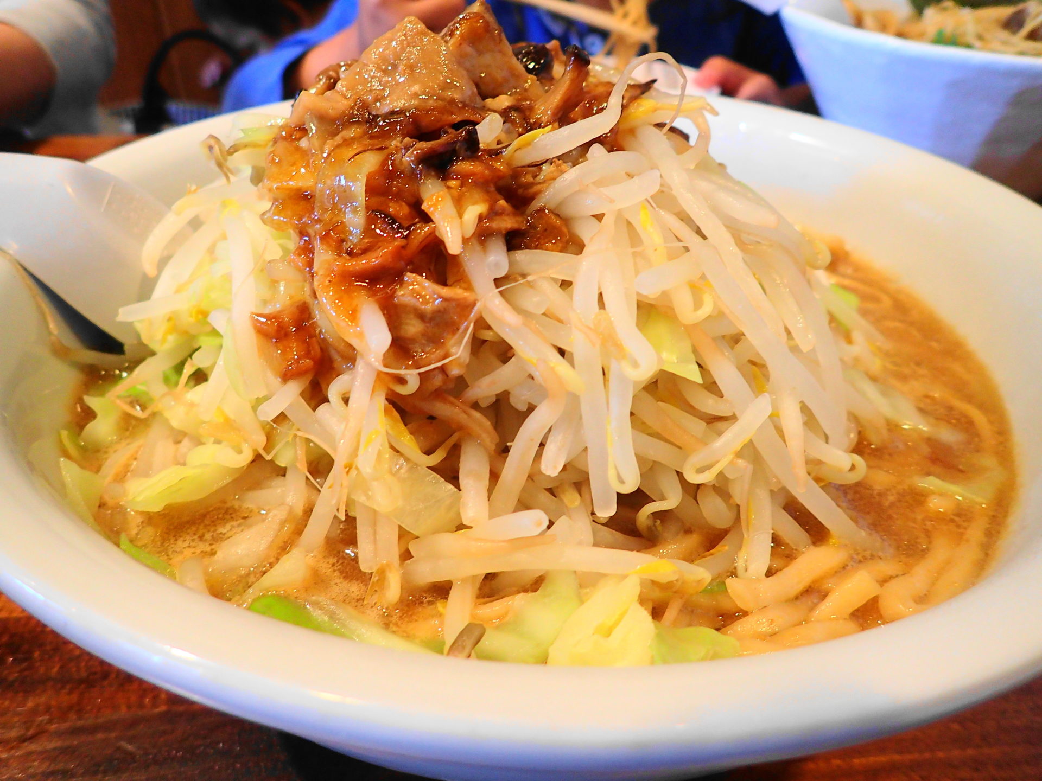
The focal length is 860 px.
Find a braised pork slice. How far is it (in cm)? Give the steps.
Pixel: (410, 75)
Edges: (347, 71), (508, 50)
Span in pixels = √((508 − 347)² + (71 − 50)²) = 162 px
True span ≈ 3.8 cm
Depth = focal length × true span ÷ span in pixels = 860 × 3.8 ÷ 162 = 20.2 cm
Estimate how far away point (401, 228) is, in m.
0.190
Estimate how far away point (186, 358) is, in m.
0.241
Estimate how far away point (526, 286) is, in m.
0.194
